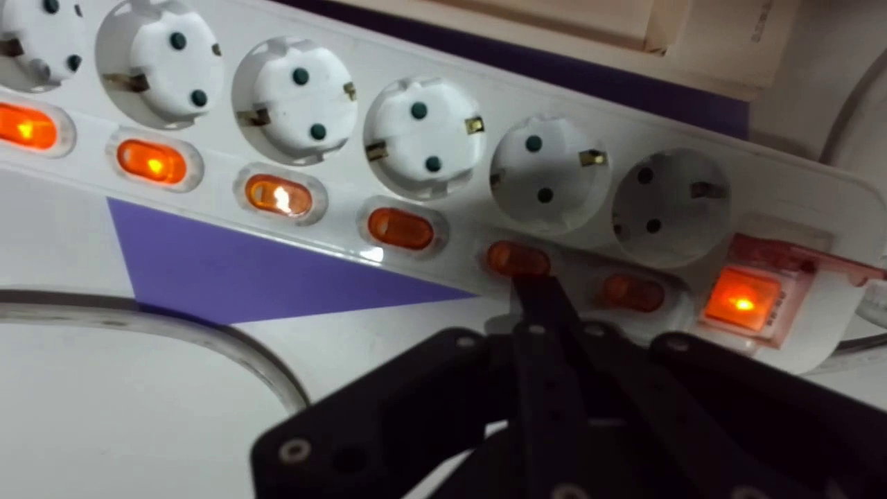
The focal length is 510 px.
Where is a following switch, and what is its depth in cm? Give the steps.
Pixel: (518, 258)
Endpoints: (485, 258), (549, 258)
Size in pixels = 549 - 485 = 64 px
Actual size: about 2.2 cm
Depth = focal length * actual size / size in pixels = 510 * 2.2 / 64 = 17.5 cm
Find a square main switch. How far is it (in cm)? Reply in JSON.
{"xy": [743, 299], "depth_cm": 17.8}
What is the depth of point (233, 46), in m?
0.155
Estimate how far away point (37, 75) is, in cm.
17.4
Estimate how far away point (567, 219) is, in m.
0.175
